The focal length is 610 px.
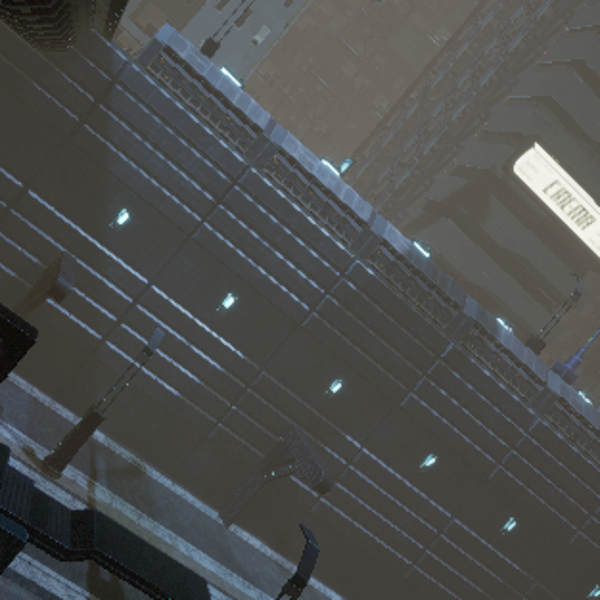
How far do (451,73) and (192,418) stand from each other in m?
40.7

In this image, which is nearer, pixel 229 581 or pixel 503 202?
pixel 229 581

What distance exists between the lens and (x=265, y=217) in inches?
950

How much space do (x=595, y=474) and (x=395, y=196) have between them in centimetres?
2185

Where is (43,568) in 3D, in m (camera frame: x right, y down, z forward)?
(-6.62, 6.71, 16.03)

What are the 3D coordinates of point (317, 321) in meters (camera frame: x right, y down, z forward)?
(0.52, 0.69, 26.29)

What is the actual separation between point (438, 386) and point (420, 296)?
4.20 m

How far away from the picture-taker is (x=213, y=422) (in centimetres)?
2615

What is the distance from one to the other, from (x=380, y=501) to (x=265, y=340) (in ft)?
30.9

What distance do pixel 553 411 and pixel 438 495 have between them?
6681 millimetres

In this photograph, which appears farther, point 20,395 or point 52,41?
point 20,395

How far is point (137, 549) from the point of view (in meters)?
12.5

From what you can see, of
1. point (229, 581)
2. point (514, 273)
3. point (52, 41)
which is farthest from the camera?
point (514, 273)

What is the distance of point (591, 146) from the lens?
4375 centimetres

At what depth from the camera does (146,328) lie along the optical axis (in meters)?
23.9

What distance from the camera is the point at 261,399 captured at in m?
26.6

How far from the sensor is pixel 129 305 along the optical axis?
922 inches

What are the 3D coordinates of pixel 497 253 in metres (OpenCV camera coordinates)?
(12.77, -3.49, 44.03)

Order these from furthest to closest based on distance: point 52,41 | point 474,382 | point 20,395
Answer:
point 474,382, point 20,395, point 52,41

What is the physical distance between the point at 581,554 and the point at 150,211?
2701cm

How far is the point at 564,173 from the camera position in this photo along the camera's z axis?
1622 inches

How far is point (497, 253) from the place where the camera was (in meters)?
44.0

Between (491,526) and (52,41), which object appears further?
(491,526)
